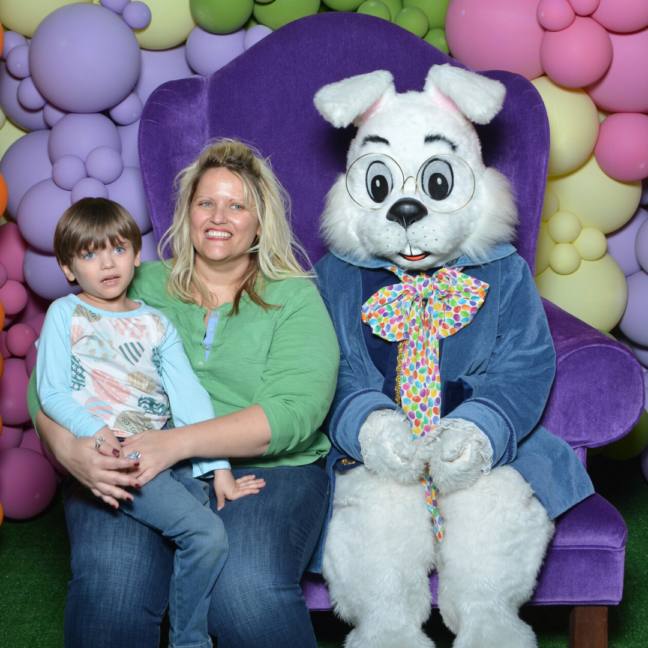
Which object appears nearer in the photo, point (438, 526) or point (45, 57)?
point (438, 526)

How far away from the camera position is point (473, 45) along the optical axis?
2236 millimetres

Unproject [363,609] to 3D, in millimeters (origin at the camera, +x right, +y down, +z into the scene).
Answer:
(76, 551, 1412)

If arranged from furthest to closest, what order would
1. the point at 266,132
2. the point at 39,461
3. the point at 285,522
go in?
1. the point at 39,461
2. the point at 266,132
3. the point at 285,522

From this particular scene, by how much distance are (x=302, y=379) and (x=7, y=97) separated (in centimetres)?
164

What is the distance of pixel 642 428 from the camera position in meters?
2.40

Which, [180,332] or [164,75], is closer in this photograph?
[180,332]

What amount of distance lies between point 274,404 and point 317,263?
55 centimetres

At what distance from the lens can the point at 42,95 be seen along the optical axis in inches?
92.7

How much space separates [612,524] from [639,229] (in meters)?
1.37

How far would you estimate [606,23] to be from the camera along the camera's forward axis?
2152 millimetres

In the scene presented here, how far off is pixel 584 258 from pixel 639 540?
91 cm

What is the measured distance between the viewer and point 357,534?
147cm

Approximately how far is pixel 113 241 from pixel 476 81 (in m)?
0.87

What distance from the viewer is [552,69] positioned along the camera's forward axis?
7.10ft

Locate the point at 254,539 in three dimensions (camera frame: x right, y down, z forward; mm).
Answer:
(-131, 404, 1369)

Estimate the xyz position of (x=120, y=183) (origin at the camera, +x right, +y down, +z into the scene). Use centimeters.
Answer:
(-63, -43, 226)

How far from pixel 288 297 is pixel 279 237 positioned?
0.60 feet

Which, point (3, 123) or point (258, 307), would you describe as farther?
point (3, 123)

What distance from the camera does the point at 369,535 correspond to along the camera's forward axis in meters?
1.45

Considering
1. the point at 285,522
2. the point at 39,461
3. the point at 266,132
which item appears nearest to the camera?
the point at 285,522

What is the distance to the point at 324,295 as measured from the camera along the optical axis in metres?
1.78

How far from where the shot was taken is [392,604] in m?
1.39
